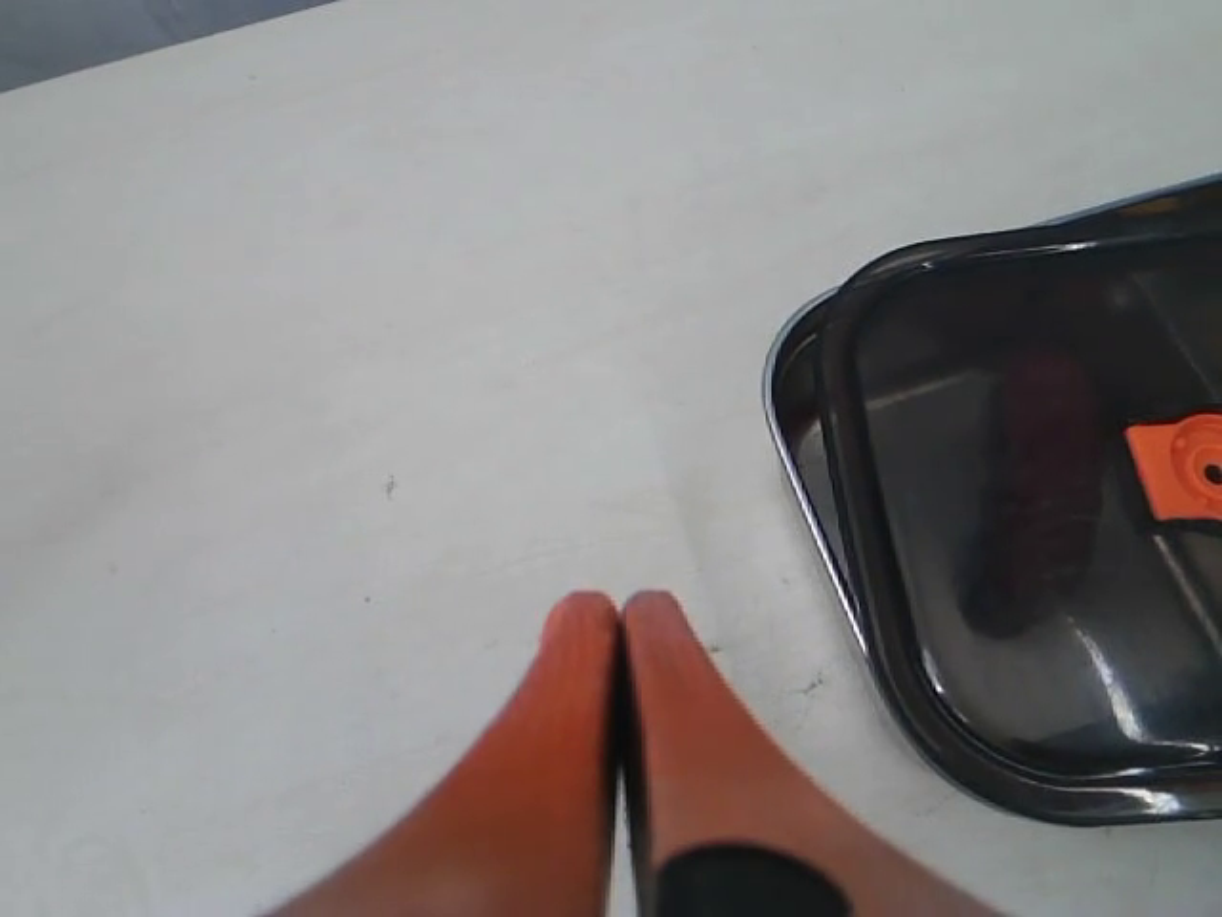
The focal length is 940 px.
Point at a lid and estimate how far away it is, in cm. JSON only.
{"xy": [1020, 383], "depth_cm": 31.6}
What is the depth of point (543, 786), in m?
0.075
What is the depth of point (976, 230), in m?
0.355
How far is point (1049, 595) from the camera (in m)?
0.295
